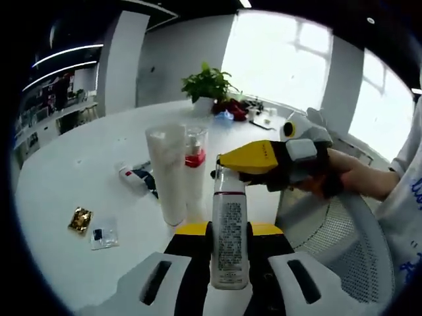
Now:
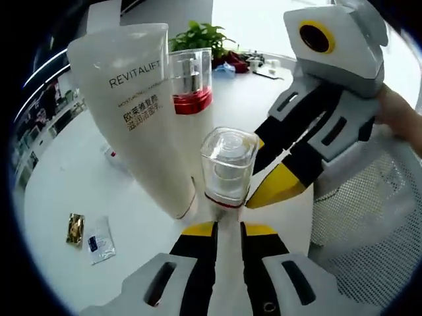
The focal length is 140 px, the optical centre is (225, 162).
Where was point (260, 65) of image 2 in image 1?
[258, 113]
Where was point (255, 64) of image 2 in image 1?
[253, 113]
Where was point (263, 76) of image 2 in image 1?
[258, 125]
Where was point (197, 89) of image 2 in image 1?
[199, 152]
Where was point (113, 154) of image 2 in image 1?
[127, 174]
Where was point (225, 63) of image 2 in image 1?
[226, 111]
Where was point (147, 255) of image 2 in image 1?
[145, 249]
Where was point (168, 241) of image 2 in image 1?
[162, 242]
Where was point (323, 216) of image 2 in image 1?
hidden
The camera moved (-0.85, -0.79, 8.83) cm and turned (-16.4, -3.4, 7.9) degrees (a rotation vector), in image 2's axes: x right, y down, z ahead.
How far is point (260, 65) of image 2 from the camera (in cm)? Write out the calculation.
Match in image 1: (258, 113)
Lens distortion: too large to triangulate
Depth ~ 102.9 cm
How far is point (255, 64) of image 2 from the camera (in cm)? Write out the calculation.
Match in image 1: (253, 113)
Lens distortion: too large to triangulate
Depth ~ 81.8 cm
